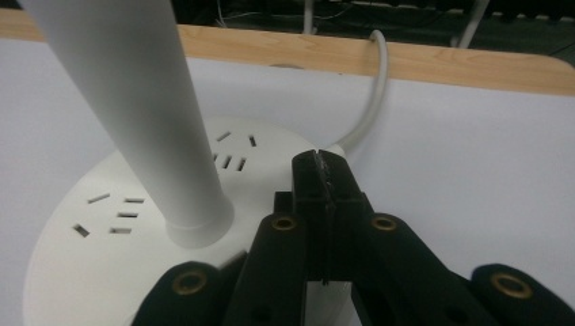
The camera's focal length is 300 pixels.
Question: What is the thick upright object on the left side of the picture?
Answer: It is a smooth white post rising from a round white base.

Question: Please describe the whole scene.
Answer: A black gripper with closed jaws is held over a pale table with a wood-coloured edge. In front of it is a round white base with power outlet slots and a thick white post standing on it. A white cable runs from near the base over the far edge of the table.

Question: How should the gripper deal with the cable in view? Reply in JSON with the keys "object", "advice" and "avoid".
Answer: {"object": "white cable", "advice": "Grip it gently and move it slowly, leaving some slack", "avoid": "Pulling hard or bending it sharply"}

Question: ok so pixel (331,245) and pixel (341,97), which one is further away from the camera in this shot
Answer: Pixel (341,97)

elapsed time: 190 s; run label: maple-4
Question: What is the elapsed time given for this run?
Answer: The elapsed time is 190 s.

